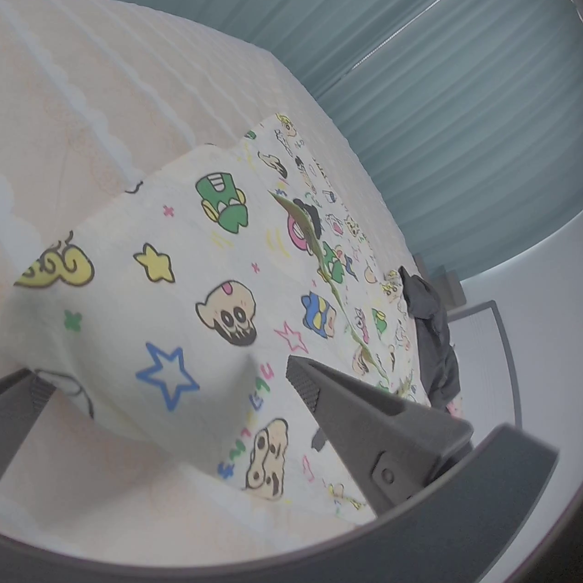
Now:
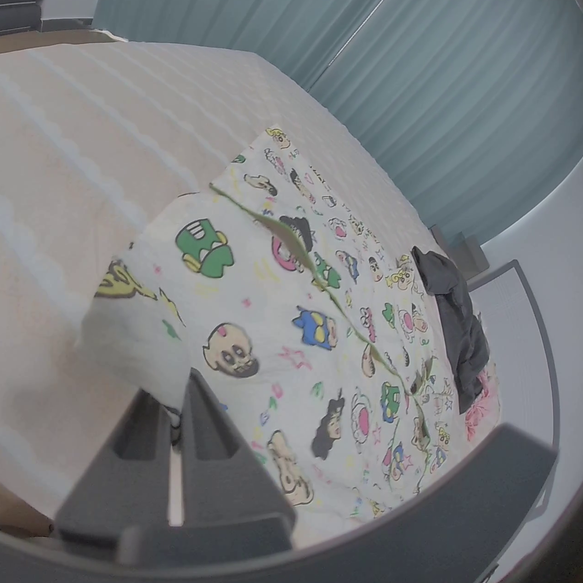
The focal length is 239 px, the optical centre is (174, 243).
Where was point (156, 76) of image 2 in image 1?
[167, 38]
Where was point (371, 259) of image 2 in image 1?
[366, 263]
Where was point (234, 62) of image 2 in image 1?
[249, 51]
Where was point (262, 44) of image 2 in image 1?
[278, 45]
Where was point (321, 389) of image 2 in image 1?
moved
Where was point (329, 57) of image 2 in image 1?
[342, 69]
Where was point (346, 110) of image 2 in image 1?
[350, 125]
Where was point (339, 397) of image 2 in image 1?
moved
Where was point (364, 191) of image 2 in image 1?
[359, 200]
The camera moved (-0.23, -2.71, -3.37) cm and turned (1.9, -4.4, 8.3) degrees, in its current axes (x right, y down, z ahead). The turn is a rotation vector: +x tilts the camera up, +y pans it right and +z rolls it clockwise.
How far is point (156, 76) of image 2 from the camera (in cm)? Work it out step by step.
Match in image 1: (167, 38)
Lens distortion: too large to triangulate
Depth ≈ 34.5 cm
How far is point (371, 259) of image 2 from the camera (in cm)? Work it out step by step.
Match in image 1: (366, 263)
Lens distortion: too large to triangulate
Depth ≈ 32.3 cm
